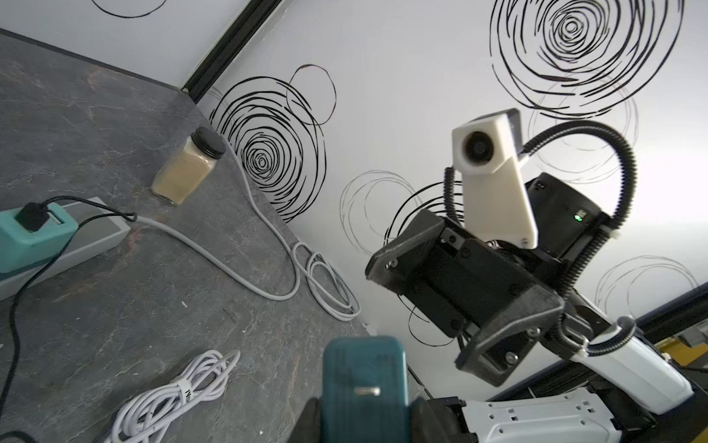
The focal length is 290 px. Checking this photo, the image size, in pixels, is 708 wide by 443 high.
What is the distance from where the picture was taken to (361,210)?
2.245 ft

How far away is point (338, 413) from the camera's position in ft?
0.249

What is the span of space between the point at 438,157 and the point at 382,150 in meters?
0.124

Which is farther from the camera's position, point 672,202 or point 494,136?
point 672,202

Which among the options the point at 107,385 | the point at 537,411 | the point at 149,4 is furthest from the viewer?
the point at 149,4

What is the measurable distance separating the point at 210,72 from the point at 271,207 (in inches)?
12.49

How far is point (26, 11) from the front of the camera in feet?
1.355

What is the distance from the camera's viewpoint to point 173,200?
0.425m

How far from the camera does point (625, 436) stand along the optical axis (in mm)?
349

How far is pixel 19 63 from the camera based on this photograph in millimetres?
376

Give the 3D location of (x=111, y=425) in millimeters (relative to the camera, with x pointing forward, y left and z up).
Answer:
(223, 187, -148)

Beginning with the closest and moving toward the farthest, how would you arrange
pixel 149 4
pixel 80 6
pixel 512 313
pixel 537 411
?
pixel 512 313 → pixel 537 411 → pixel 80 6 → pixel 149 4

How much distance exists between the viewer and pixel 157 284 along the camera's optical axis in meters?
0.335

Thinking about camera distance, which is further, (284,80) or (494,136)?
(284,80)

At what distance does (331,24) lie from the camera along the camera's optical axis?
64.4 centimetres

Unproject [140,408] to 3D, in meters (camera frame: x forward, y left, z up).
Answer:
(0.234, 0.172, -0.142)

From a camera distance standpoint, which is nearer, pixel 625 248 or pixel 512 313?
pixel 512 313

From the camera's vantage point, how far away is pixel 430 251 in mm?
221

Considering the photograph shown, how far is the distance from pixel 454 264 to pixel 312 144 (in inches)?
21.11

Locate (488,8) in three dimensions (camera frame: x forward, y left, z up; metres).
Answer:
(0.578, -0.263, 0.386)

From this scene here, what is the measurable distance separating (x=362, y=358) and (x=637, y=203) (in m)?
0.743

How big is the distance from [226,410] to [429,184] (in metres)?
0.526

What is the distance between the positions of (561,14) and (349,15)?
409 millimetres
